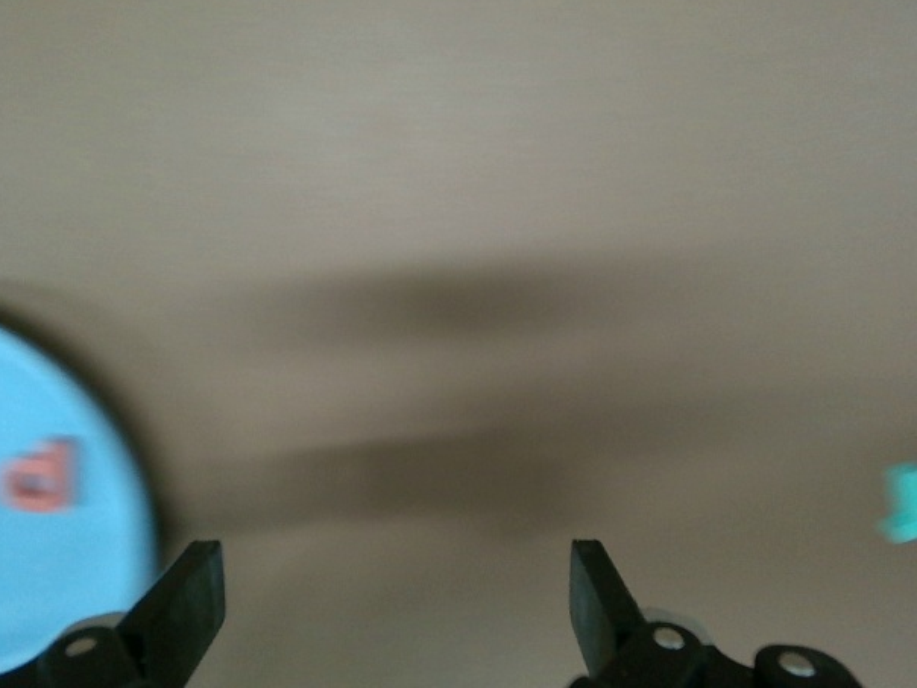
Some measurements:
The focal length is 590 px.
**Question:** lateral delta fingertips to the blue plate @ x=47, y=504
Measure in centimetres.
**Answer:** left by 15.3

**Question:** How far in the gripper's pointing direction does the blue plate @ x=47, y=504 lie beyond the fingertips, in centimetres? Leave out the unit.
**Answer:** 7.9

